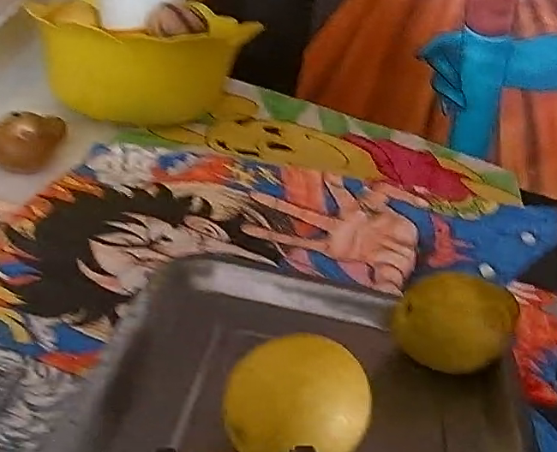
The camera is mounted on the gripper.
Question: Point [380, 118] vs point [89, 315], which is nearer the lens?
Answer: Point [89, 315]

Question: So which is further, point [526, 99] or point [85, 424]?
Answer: Point [526, 99]

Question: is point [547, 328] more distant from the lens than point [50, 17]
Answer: No

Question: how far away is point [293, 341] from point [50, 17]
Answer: ~17.7 inches

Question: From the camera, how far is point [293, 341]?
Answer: ~9.8 inches

